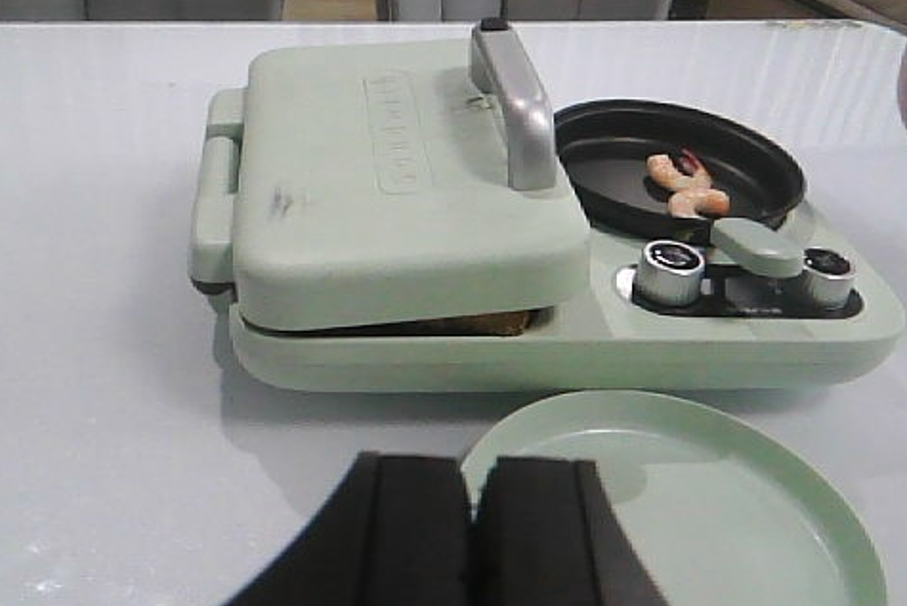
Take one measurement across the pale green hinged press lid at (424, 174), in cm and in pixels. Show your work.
Actual size ≈ 15.4 cm
Edges: (234, 193), (557, 161)
Apparent size = √((557 − 234)² + (193 − 161)²) = 325 px
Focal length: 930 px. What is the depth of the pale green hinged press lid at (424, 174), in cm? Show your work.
Distance = focal length × actual size / apparent size = 930 × 15.4 / 325 = 44.1 cm
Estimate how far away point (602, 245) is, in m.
0.513
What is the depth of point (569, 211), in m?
0.430
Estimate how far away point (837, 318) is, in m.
0.478
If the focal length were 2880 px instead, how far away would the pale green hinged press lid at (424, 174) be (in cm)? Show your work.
Distance = focal length × actual size / apparent size = 2880 × 15.4 / 325 = 136.5 cm
